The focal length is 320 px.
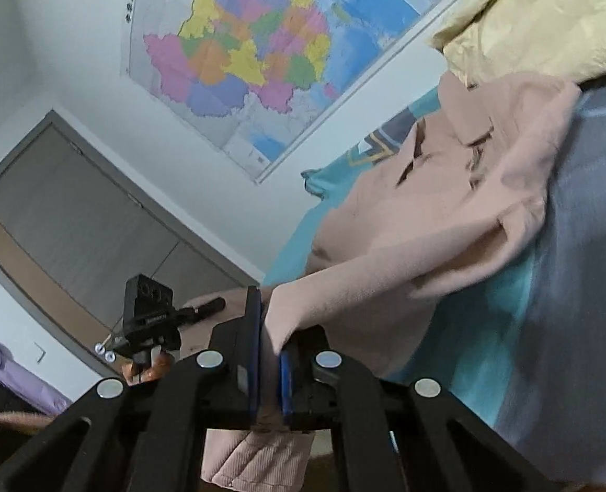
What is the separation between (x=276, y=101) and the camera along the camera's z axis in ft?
2.50

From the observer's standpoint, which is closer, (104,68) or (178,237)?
(104,68)

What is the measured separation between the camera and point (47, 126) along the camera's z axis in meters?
1.50

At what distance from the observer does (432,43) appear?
0.39m

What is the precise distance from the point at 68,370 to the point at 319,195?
177.7 centimetres

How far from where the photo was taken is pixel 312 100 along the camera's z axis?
2.319ft

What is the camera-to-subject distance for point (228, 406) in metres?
0.07

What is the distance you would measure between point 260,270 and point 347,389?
173.3 cm

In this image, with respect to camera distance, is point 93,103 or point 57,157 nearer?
point 93,103

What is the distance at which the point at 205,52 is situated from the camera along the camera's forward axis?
717mm

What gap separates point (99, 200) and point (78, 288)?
540mm

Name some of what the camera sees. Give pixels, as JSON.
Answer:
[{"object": "sheet", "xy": [576, 297]}]

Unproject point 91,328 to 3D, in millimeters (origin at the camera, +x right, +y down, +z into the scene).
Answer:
(-1198, 506, 1543)

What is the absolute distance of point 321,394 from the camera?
7.6cm

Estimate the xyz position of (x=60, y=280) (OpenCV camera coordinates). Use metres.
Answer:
(-1.386, 0.231, 1.491)

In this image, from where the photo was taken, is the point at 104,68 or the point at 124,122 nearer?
the point at 104,68

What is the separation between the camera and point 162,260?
1.73m

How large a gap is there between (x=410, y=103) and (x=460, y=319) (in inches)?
19.17
